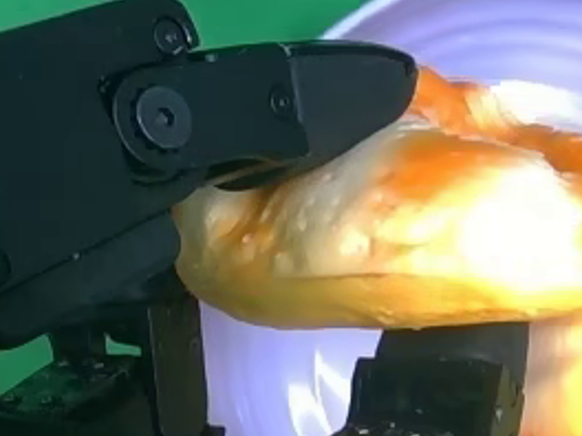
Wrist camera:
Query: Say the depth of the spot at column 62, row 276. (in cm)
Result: approx. 8.0 cm
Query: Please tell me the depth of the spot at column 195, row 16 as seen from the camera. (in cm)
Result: approx. 20.8 cm
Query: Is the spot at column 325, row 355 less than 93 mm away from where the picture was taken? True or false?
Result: false
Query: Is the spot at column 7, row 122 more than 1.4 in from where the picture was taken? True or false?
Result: true
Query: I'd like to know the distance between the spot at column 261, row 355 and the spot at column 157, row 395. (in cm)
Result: approx. 10.0 cm
